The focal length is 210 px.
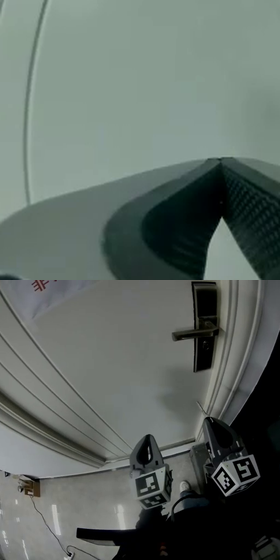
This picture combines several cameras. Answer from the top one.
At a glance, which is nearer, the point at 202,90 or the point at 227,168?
the point at 227,168

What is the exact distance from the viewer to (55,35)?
10.94 inches

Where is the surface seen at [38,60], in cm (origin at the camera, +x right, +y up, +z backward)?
(-15.0, 10.0, -29.0)

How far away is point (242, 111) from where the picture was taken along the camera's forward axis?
286 mm

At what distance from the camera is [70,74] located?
29.1 centimetres

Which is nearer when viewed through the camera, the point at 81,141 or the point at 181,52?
the point at 181,52

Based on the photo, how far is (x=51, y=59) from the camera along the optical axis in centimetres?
28.8

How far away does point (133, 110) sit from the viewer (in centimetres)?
29.6

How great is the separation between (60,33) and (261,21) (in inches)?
12.12

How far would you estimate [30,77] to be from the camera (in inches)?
11.69

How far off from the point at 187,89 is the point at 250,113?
107 mm

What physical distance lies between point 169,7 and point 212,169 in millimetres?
250

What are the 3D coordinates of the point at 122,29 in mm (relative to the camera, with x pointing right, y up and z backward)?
(-33, 148, -267)

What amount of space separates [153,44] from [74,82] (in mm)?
122

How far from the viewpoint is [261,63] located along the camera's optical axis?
26.3 cm

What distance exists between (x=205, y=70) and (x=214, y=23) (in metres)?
0.073

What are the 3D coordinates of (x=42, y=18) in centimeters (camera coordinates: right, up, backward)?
(-15.3, 15.8, -27.3)

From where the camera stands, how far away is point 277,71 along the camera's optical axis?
0.866ft

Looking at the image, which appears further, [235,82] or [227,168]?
[235,82]

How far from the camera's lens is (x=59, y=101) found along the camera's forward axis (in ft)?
0.991

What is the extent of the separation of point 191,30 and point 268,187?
0.256 meters
